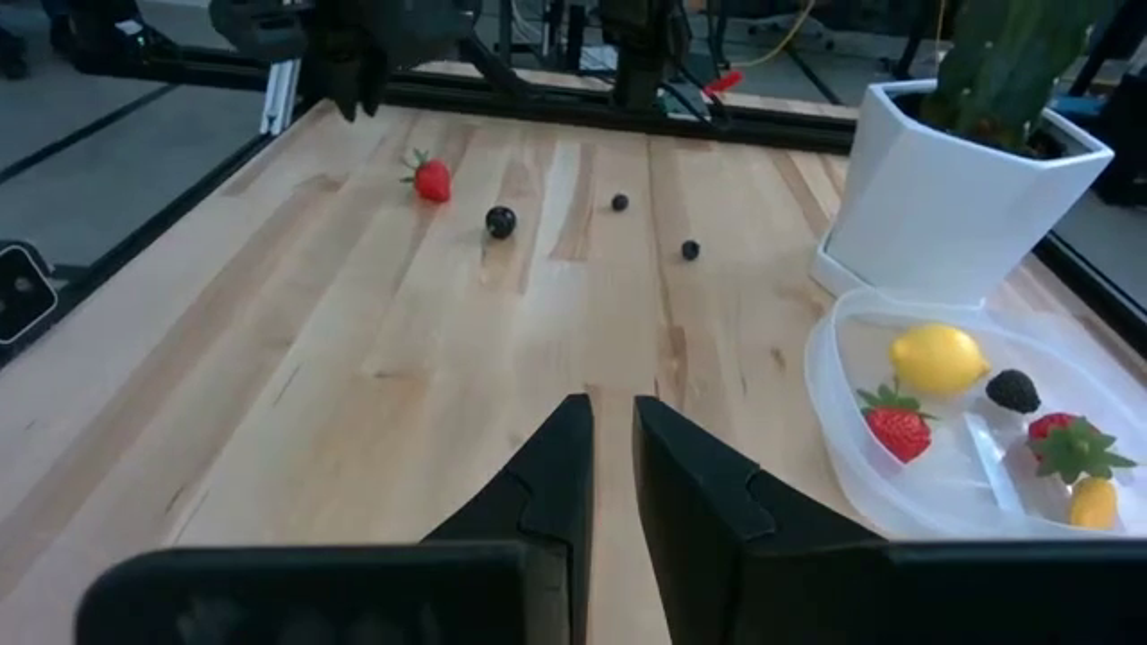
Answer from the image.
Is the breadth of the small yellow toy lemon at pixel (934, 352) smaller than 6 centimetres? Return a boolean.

true

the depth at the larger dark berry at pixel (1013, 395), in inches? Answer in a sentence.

From the viewpoint of this photo, the larger dark berry at pixel (1013, 395) is 13.8 inches away.

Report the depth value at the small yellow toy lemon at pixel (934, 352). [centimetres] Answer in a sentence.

The camera is separated from the small yellow toy lemon at pixel (934, 352) by 34.6 centimetres.

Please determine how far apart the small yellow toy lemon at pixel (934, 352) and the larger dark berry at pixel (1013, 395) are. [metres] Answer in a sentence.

The direct distance between the small yellow toy lemon at pixel (934, 352) and the larger dark berry at pixel (1013, 395) works out to 0.057 metres.

